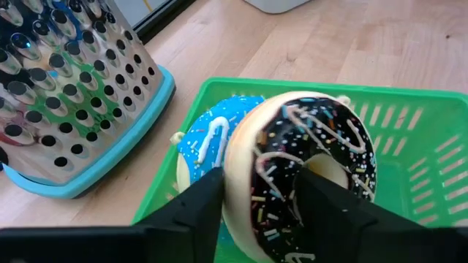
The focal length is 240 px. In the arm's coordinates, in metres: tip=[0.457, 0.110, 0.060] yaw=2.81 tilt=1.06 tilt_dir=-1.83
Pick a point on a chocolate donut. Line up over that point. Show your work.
Chocolate donut: pixel (276, 186)
Spot straight below the gripper: (257, 175)
Offset right in the image ≈ 0.007 m
Offset up in the image ≈ -0.014 m
Image right, in the arm's axes = (cos(yaw), sin(yaw)) = (cos(2.81), sin(2.81)) = (-0.946, 0.326)
Image up, in the arm's axes = (-sin(yaw), cos(yaw)) = (-0.326, -0.946)
Move = offset right · image right + offset up · image up = 0.007 · (-0.946, 0.326) + (-0.014) · (-0.326, -0.946) = (-0.002, 0.016) m
Target = tip + move = (0.457, 0.110) + (-0.002, 0.016) = (0.455, 0.126) m
Distance to move = √((-0.002)² + 0.016²) = 0.016 m
Lined up already (within 0.02 m)? 0.016 < 0.02, so yes
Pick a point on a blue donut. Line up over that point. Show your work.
Blue donut: pixel (208, 142)
Spot straight below the gripper: (257, 175)
Offset right in the image ≈ -0.023 m
Offset up in the image ≈ 0.017 m
Image right, in the arm's axes = (cos(yaw), sin(yaw)) = (cos(2.81), sin(2.81)) = (-0.946, 0.326)
Image up, in the arm's axes = (-sin(yaw), cos(yaw)) = (-0.326, -0.946)
Move = offset right · image right + offset up · image up = -0.023 · (-0.946, 0.326) + 0.017 · (-0.326, -0.946) = (0.016, -0.024) m
Target = tip + move = (0.457, 0.110) + (0.016, -0.024) = (0.473, 0.086) m
Distance to move = √(0.016² + (-0.024)²) = 0.029 m
Lined up already (within 0.02 m)? 0.029 ≥ 0.02, so no
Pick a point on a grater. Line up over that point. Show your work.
Grater: pixel (66, 88)
Spot straight below the gripper: (257, 175)
Offset right in the image ≈ -0.115 m
Offset up in the image ≈ 0.062 m
Image right, in the arm's axes = (cos(yaw), sin(yaw)) = (cos(2.81), sin(2.81)) = (-0.946, 0.326)
Image up, in the arm's axes = (-sin(yaw), cos(yaw)) = (-0.326, -0.946)
Move = offset right · image right + offset up · image up = -0.115 · (-0.946, 0.326) + 0.062 · (-0.326, -0.946) = (0.089, -0.096) m
Target = tip + move = (0.457, 0.110) + (0.089, -0.096) = (0.546, 0.014) m
Distance to move = √(0.089² + (-0.096)²) = 0.131 m
Lined up already (within 0.02 m)? 0.131 ≥ 0.02, so no
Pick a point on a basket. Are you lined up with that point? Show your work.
Basket: pixel (424, 160)
Spot straight below the gripper: (257, 175)
Offset right in the image ≈ 0.097 m
Offset up in the image ≈ 0.021 m
Image right, in the arm's axes = (cos(yaw), sin(yaw)) = (cos(2.81), sin(2.81)) = (-0.946, 0.326)
Image up, in the arm's axes = (-sin(yaw), cos(yaw)) = (-0.326, -0.946)
Move = offset right · image right + offset up · image up = 0.097 · (-0.946, 0.326) + 0.021 · (-0.326, -0.946) = (-0.099, 0.012) m
Target = tip + move = (0.457, 0.110) + (-0.099, 0.012) = (0.358, 0.122) m
Distance to move = √((-0.099)² + 0.012²) = 0.100 m
Lined up (within 0.02 m)? 0.100 ≥ 0.02, so no
